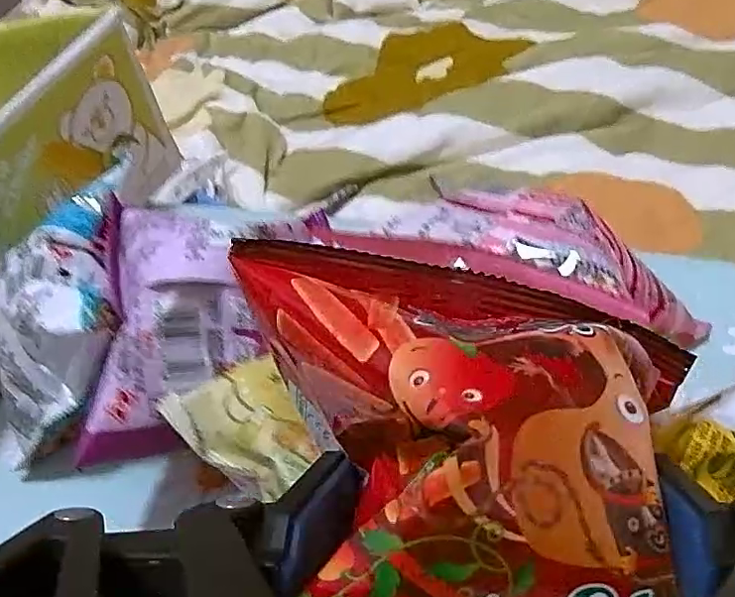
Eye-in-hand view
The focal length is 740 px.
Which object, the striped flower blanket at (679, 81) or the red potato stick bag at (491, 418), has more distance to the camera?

The striped flower blanket

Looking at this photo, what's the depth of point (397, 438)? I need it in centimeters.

12 cm

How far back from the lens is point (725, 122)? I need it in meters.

0.66 m

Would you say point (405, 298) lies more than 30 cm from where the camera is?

No

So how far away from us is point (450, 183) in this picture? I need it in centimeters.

70 cm

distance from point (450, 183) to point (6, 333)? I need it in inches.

19 in

